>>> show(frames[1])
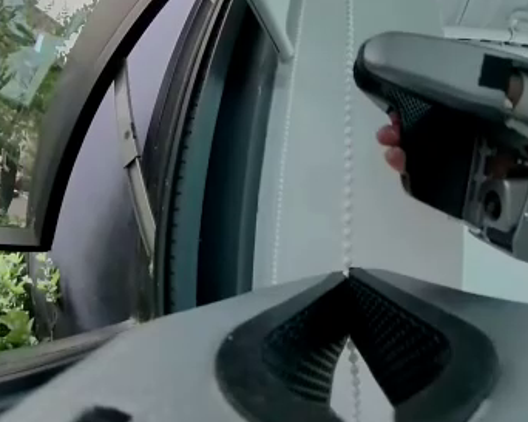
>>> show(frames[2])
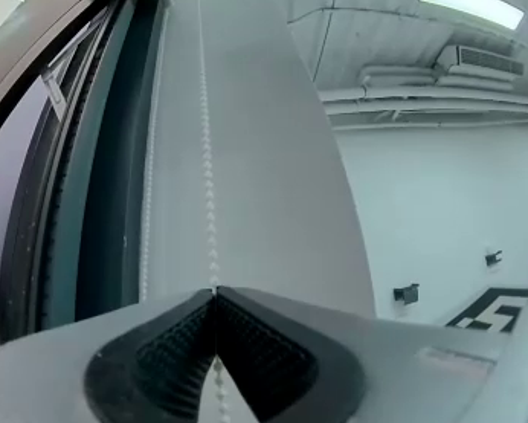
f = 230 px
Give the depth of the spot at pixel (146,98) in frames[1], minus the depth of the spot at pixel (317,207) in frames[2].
9.3 cm.

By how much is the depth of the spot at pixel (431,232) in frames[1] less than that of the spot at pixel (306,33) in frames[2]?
112.7 cm.

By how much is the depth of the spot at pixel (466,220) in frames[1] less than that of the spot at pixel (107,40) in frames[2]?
7.9 cm.

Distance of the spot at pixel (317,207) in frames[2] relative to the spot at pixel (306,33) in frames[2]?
162.4 cm.

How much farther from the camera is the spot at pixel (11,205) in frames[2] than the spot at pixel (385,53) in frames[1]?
9.3 cm.

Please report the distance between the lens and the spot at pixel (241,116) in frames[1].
25.5 cm.

